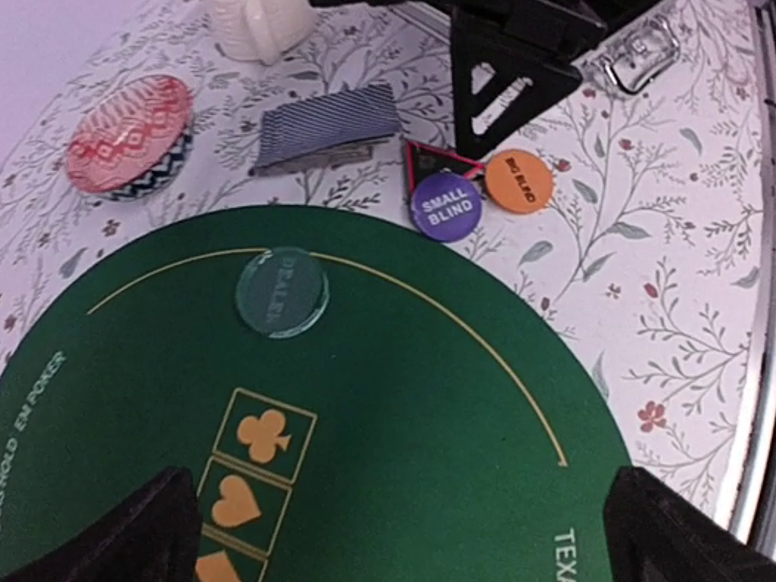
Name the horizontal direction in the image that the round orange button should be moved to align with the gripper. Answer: left
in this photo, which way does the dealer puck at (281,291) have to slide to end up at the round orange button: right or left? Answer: right
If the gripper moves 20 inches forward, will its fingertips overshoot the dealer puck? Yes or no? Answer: yes
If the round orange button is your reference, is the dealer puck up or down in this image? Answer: down
